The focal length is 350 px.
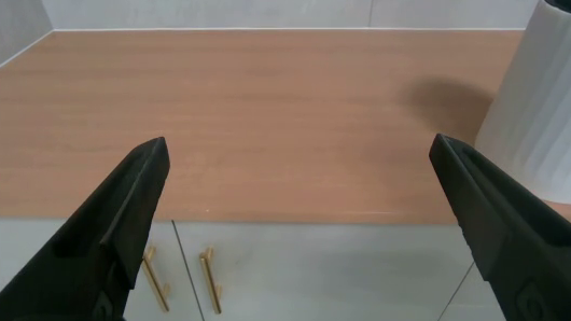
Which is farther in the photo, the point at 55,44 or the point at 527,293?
the point at 55,44

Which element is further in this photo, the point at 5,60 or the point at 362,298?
the point at 5,60

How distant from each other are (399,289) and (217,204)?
302 mm

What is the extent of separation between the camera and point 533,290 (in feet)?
0.272

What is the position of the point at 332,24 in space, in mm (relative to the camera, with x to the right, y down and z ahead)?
(112, -327, 841)

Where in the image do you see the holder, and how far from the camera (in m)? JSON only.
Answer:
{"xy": [562, 95], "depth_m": 0.336}

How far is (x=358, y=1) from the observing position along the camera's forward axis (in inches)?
31.80

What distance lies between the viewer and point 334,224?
1.298 feet

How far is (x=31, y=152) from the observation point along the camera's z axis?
0.485m

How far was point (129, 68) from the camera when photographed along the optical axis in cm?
68.8

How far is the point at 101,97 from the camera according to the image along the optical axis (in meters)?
0.601

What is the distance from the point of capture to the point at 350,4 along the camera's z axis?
0.811m

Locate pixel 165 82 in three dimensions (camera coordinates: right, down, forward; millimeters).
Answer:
(-222, -144, 640)

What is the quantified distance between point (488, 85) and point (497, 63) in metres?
0.115

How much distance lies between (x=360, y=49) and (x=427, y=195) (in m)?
0.433

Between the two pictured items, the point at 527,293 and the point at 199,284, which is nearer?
the point at 527,293

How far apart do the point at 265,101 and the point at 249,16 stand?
0.350m

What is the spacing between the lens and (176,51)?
0.751 metres
